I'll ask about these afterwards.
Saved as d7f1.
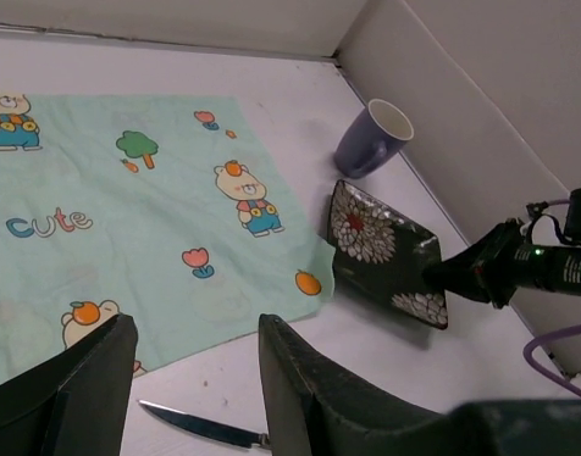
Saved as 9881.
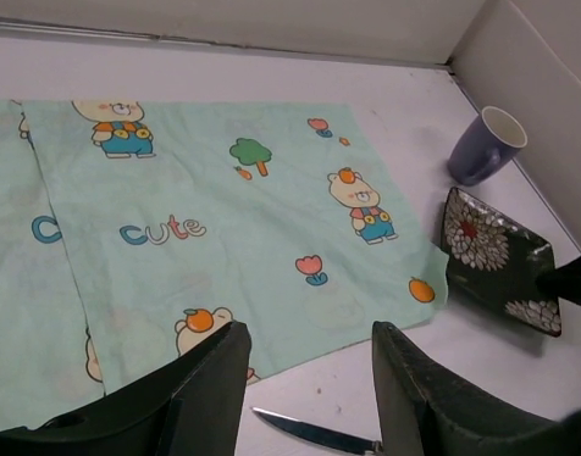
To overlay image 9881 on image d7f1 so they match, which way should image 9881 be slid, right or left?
left

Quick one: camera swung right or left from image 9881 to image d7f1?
right

